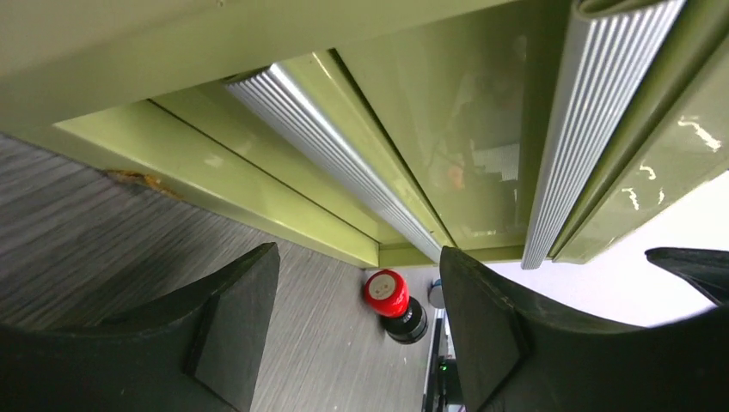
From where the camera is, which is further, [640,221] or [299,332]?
[299,332]

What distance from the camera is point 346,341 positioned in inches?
10.50

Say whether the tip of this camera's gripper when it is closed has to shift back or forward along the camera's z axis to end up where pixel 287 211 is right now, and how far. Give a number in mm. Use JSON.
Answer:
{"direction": "forward", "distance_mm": 30}

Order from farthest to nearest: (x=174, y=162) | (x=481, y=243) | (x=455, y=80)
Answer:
(x=481, y=243) → (x=174, y=162) → (x=455, y=80)

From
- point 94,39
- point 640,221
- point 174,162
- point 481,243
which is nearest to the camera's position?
point 94,39

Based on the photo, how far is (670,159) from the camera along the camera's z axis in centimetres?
9.8

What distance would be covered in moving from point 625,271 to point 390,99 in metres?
0.788

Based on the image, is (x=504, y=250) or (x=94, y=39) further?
(x=504, y=250)

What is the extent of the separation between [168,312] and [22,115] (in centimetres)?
5.4

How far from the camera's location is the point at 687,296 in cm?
66.2

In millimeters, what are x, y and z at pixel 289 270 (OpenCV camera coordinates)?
(-41, 35, 204)

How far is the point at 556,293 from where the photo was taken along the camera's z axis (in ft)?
2.518

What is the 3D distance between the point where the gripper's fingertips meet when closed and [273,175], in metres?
0.052

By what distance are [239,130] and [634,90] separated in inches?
4.38

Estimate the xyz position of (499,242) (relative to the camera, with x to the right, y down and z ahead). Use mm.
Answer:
(91, 24, 250)

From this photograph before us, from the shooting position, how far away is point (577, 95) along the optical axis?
73 millimetres

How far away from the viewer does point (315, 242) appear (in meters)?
0.210

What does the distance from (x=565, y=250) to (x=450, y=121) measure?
0.524 ft

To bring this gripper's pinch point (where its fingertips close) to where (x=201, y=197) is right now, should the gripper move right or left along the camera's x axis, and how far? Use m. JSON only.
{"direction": "left", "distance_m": 0.057}

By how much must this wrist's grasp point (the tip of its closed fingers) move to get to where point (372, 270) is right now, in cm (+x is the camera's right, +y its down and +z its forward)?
(1.0, 3.7, 17.1)

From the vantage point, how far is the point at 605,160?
0.106 metres

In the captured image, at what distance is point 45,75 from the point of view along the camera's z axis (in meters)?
0.068

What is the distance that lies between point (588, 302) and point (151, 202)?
834 millimetres

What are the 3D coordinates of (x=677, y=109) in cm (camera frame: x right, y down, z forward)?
(6.5, -2.0, 7.7)

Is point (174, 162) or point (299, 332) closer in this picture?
point (174, 162)

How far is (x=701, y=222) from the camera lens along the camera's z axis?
617 millimetres

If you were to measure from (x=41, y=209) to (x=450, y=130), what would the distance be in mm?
114
